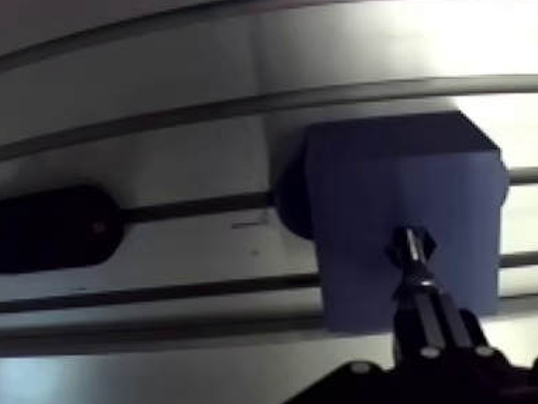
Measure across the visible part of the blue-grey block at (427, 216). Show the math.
Real size ≈ 7.4 cm
Opposite edges: (313, 232), (500, 206)
Size in the image = √((500 − 313)² + (232 − 206)²) = 189 px
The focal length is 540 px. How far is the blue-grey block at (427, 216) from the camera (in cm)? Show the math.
Distance from the camera = focal length × real size ÷ size in the image = 540 × 7.4 ÷ 189 = 21.1 cm
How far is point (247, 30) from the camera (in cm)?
23.5
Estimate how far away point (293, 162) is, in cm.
26.7
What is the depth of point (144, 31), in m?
0.24
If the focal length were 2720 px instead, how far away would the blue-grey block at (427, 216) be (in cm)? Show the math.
Distance from the camera = focal length × real size ÷ size in the image = 2720 × 7.4 ÷ 189 = 106.5 cm
